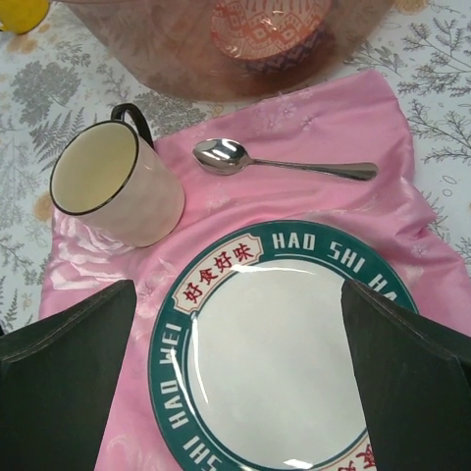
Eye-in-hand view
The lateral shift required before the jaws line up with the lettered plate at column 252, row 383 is ten millimetres right.
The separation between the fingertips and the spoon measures two hundred thirty-five millimetres.
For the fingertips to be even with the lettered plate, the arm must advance nineteen millimetres.
